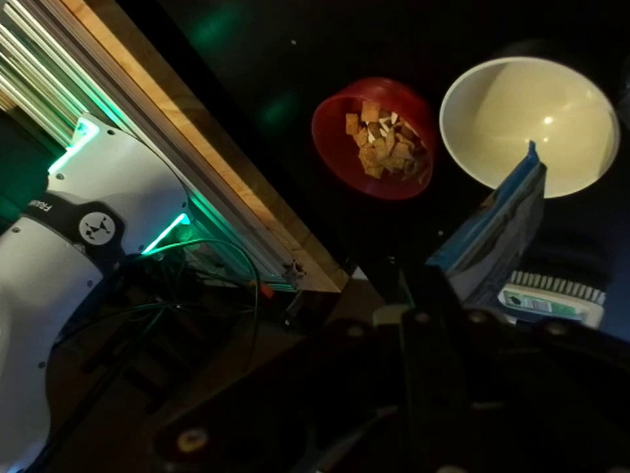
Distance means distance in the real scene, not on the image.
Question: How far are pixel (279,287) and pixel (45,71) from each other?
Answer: 40.4 centimetres.

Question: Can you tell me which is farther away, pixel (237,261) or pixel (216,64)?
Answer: Pixel (237,261).

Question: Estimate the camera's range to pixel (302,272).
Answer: 72.2 centimetres.

